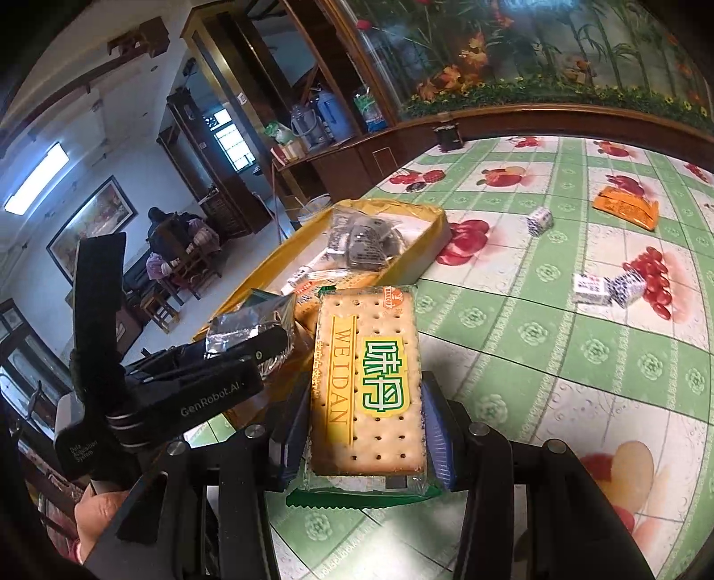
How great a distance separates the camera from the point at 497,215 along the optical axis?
0.290m

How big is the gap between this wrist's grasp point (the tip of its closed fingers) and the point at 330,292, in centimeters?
4.8

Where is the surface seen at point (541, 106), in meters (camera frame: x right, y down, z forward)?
(0.731, -0.828, 0.720)

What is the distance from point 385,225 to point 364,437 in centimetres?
20.9

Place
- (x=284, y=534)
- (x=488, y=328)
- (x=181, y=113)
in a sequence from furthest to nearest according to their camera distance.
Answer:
(x=181, y=113) → (x=488, y=328) → (x=284, y=534)

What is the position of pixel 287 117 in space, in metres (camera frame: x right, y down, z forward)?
(-0.614, -1.513, 1.749)

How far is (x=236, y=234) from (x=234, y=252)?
1.980 ft

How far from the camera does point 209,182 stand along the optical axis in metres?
3.740

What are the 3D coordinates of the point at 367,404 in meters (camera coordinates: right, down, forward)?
(0.001, 0.037, 0.101)

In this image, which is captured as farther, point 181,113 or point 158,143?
point 158,143

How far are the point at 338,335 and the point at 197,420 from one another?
0.078 metres

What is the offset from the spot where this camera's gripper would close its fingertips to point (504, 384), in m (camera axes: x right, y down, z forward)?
(0.091, 0.014, 0.029)

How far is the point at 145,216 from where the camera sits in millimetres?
3415

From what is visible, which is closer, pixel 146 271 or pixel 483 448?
pixel 483 448

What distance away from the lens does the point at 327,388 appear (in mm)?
106

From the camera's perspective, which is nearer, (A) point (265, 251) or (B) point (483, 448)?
(B) point (483, 448)

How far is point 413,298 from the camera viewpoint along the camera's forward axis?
0.130 metres

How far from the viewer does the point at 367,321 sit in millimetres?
124

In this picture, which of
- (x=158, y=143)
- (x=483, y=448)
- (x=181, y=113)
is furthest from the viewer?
(x=158, y=143)

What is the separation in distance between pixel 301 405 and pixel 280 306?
0.430ft

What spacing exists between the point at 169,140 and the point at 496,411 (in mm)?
5396

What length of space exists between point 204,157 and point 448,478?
4.036 metres

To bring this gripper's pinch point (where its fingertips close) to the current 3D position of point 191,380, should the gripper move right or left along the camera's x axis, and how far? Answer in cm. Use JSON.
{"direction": "left", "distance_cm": 7.9}

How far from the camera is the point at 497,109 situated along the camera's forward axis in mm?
853

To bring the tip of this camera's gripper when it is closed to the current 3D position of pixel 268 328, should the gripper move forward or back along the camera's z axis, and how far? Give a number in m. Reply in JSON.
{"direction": "forward", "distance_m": 0.059}

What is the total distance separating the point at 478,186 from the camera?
360 mm

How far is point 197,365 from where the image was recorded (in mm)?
122
